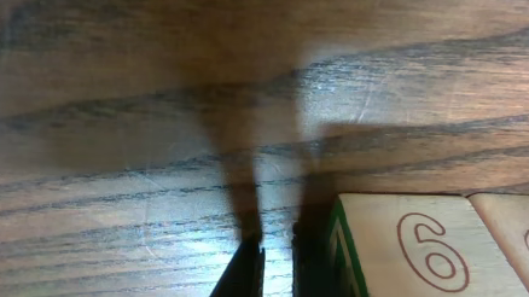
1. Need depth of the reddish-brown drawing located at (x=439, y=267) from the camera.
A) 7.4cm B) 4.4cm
A) 7.4cm
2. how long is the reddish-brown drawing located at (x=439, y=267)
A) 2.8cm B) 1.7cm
B) 1.7cm
